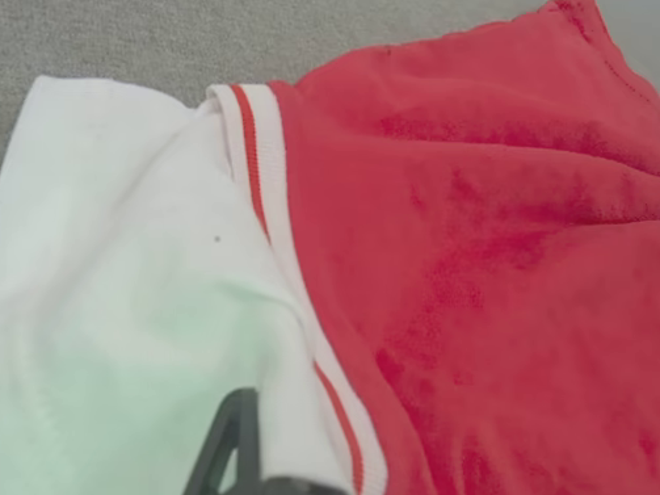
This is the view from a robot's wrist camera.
Operator: Along the viewing direction, how far away is the spot at pixel (421, 120) in cm?
Robot: About 21.4 cm.
Operator: what is distance of the spot at pixel (341, 22) to the camera
[cm]
Robot: About 25.4 cm.
Operator: The spot at pixel (9, 22) — depth in cm?
Robot: About 17.1 cm.
Operator: Is the spot at pixel (264, 356) more than 20 cm from where the picture was taken? (Y/N)
Robot: N.
Operator: I want to know how far the spot at pixel (147, 221) is from the camera. [cm]
Robot: About 12.4 cm.
Operator: What's the range from the camera to the spot at pixel (434, 21) in cm?
Robot: About 29.6 cm.
Operator: How much distance separates the camera from the spot at pixel (103, 416) in cm?
Robot: About 10.9 cm.
Operator: what's the real distance the spot at pixel (341, 22) to the spot at pixel (9, 22)
[cm]
Robot: About 12.5 cm.
